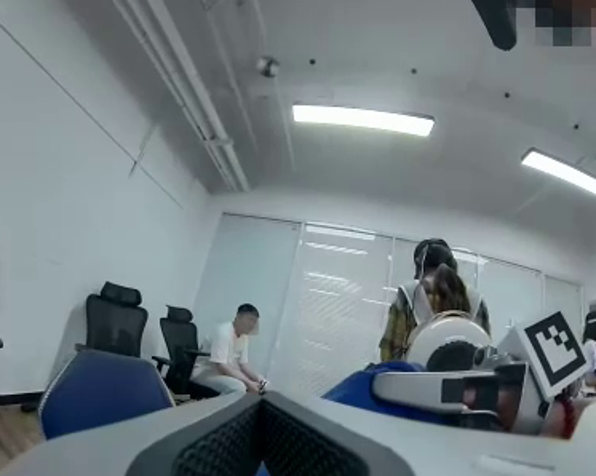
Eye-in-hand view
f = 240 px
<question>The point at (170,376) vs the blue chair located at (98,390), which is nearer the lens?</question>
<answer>blue chair located at (98,390)</answer>
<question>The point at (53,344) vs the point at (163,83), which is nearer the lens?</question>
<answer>point at (53,344)</answer>
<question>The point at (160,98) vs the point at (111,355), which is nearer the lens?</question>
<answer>point at (111,355)</answer>
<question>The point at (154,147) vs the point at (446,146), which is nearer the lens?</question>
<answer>point at (154,147)</answer>
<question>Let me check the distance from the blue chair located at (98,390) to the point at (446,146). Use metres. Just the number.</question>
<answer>4.04</answer>
